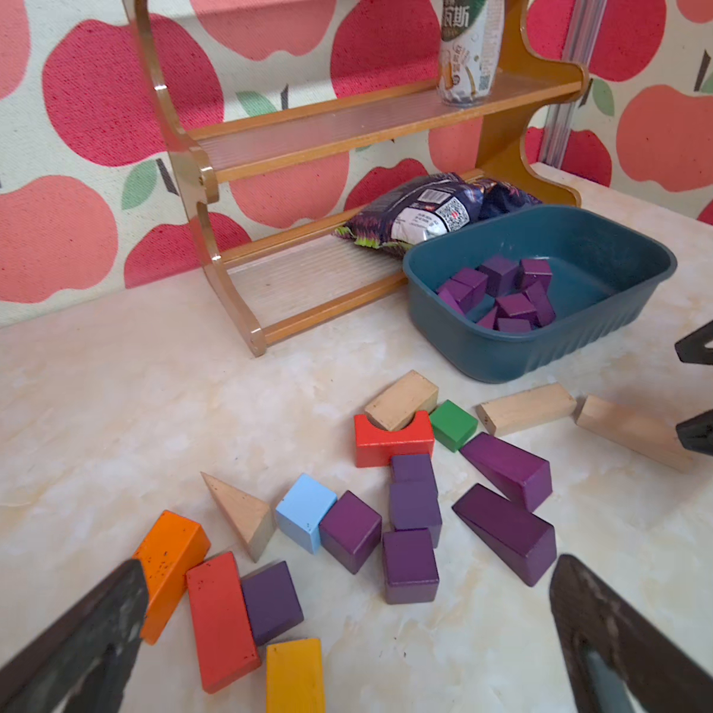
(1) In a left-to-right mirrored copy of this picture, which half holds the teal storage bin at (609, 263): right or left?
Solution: left
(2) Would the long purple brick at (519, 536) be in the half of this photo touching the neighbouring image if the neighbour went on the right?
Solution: yes
